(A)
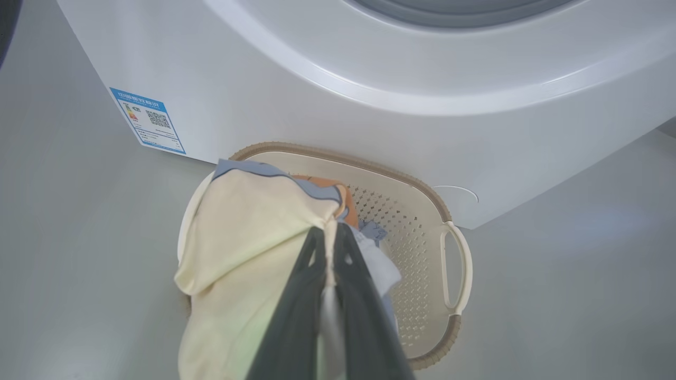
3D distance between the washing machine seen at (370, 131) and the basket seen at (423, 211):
13.9 cm
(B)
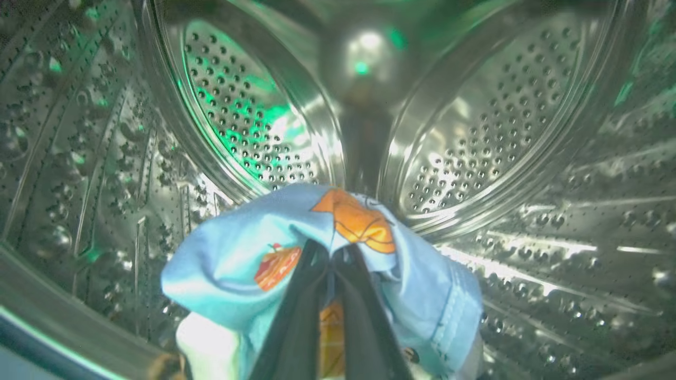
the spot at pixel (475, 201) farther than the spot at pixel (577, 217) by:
8.0 cm
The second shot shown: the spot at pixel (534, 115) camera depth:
27.2 cm
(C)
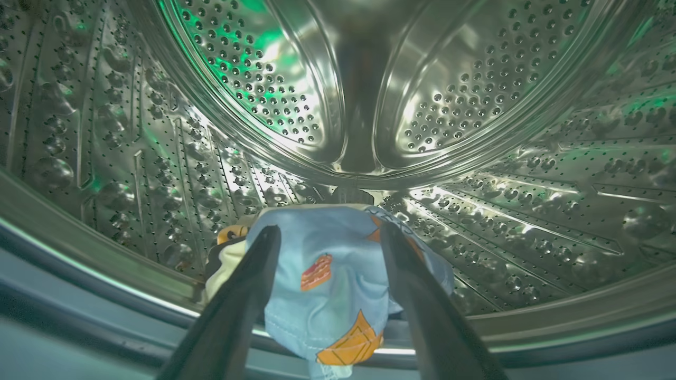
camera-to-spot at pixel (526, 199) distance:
25.4 cm
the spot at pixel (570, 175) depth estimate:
22.9 cm
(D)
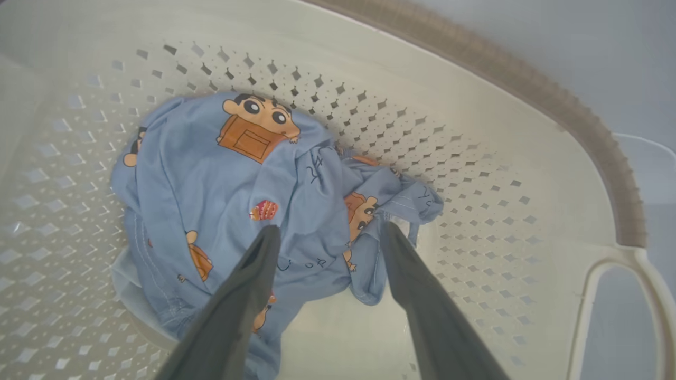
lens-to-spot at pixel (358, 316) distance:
21.3 cm
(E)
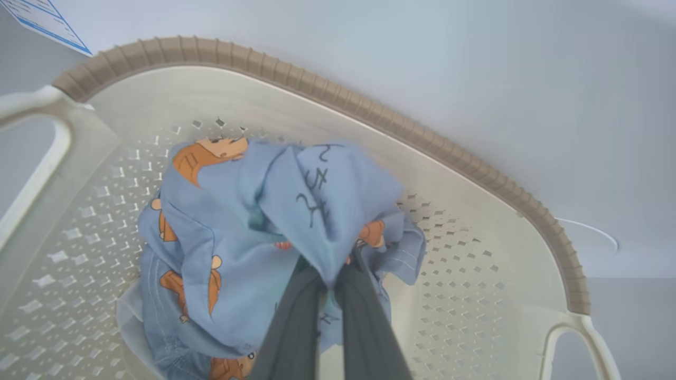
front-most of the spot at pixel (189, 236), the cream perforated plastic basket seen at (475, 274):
The spot at pixel (189, 236)
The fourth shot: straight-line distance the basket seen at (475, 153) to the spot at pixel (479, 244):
7.6 cm
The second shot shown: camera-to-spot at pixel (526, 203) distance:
28.3 cm
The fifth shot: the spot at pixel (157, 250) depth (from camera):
14.8 cm
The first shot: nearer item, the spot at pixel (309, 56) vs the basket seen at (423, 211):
The spot at pixel (309, 56)
